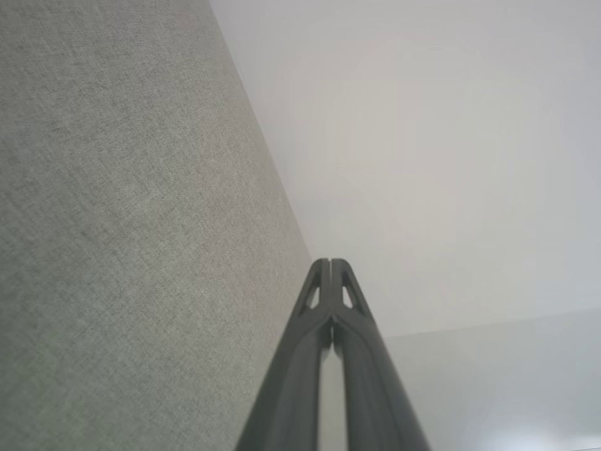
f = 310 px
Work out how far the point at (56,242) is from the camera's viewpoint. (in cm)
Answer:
14.2 cm
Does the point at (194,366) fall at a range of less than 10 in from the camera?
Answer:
yes
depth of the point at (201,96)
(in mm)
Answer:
271 mm
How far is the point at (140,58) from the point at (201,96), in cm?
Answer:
6.5 cm
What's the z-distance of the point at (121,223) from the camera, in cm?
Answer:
17.3 cm
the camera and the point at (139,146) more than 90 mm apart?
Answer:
yes
